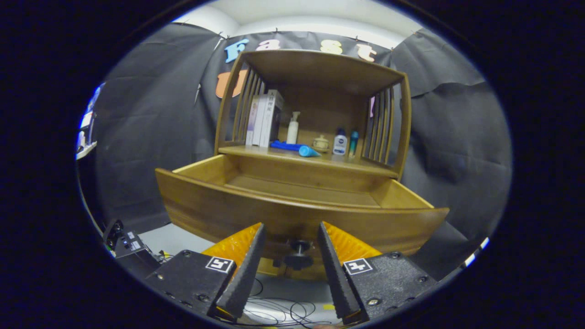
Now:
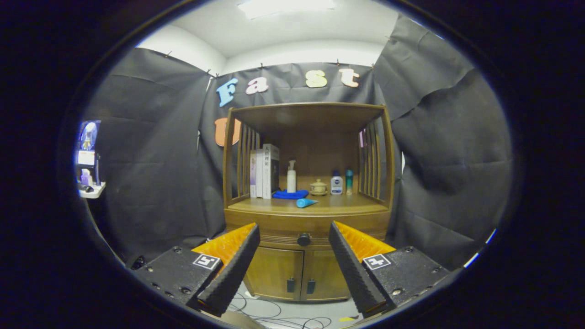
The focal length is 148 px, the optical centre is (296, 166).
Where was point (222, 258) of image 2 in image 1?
on the gripper
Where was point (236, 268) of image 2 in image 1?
on the gripper
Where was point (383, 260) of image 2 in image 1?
on the gripper
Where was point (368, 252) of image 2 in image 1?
on the gripper
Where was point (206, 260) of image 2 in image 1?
on the gripper
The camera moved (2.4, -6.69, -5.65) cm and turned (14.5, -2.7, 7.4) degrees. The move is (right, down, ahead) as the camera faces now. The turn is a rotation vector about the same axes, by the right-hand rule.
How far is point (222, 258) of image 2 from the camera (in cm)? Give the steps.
Same point in image 1: it moves with the camera, so can't triangulate
Depth by eye ≈ 7.0 cm
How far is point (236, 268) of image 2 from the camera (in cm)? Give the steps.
Same point in image 1: it moves with the camera, so can't triangulate
Depth by eye ≈ 6.8 cm
